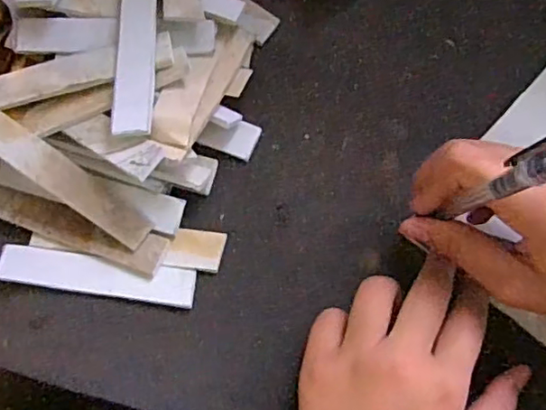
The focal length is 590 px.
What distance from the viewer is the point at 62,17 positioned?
12.74 inches

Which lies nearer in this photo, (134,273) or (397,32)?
(134,273)

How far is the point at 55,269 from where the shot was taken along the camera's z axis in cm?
32.1

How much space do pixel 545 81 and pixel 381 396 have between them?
211 millimetres

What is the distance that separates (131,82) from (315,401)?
0.181 m

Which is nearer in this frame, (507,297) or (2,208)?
(507,297)

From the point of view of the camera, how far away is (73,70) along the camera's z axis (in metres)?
0.314

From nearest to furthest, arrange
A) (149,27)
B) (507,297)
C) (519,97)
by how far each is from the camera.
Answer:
(507,297), (149,27), (519,97)

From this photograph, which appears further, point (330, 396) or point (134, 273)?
point (134, 273)

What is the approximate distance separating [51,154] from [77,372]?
113 mm

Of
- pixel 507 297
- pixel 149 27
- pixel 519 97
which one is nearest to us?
pixel 507 297

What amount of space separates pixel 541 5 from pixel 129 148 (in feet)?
0.860

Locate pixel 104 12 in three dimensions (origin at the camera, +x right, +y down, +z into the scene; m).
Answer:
(-0.096, -0.109, 0.328)

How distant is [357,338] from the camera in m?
0.276

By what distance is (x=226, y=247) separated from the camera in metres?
0.328

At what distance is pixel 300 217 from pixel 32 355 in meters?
0.160

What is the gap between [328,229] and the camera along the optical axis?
33.3 cm

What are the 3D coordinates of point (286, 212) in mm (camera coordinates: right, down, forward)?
(8, 4, 335)

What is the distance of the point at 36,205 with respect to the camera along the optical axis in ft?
1.068

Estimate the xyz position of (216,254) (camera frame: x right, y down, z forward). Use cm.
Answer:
(-3.1, 2.7, 32.5)

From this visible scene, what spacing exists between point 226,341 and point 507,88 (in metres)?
0.218

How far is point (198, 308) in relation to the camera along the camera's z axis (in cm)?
31.6

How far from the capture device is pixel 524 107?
33.9cm
